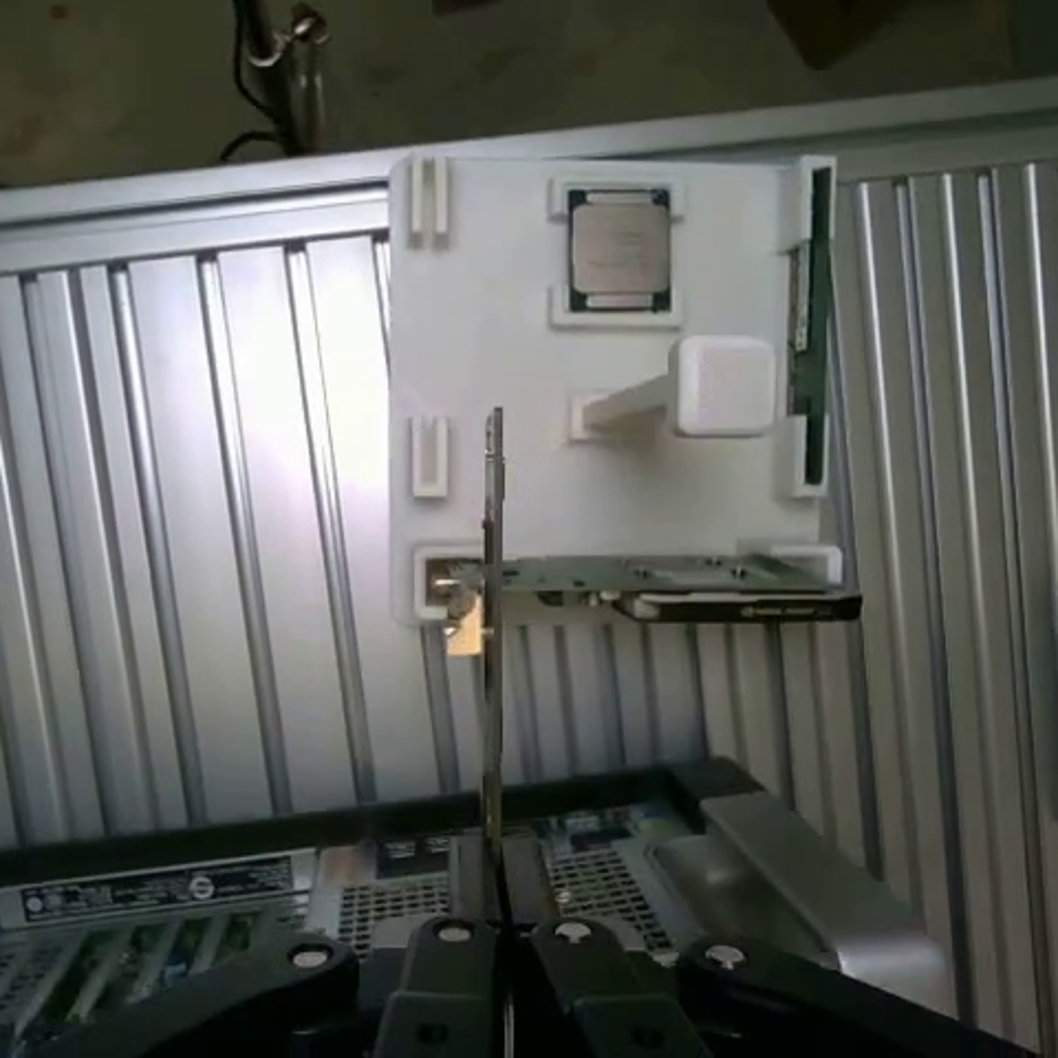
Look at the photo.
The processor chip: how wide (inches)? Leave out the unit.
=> 1.7
